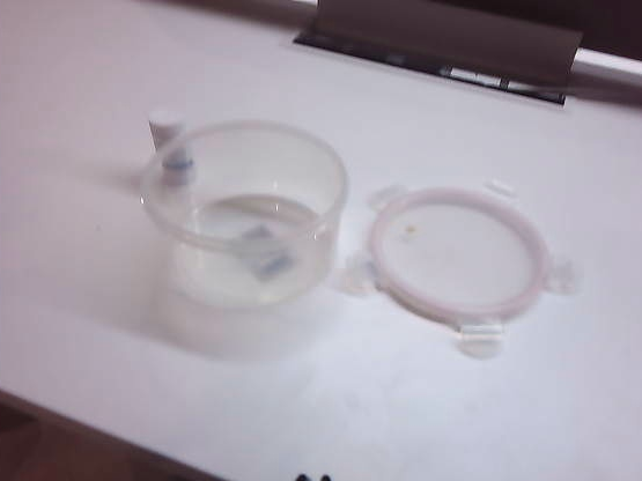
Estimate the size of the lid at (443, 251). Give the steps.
Real span ≈ 15.4 cm
Edges: (372, 234), (547, 278)
Apparent span = sqrt((547 - 372)^2 + (278 - 234)^2) = 180 px
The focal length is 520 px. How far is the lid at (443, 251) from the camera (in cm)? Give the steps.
Depth = focal length * real span / apparent span = 520 * 15.4 / 180 = 44.5 cm
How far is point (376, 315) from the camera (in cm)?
41.5
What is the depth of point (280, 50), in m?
0.710
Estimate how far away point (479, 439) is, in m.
0.350
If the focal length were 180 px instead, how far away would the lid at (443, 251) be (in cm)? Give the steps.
Depth = focal length * real span / apparent span = 180 * 15.4 / 180 = 15.4 cm
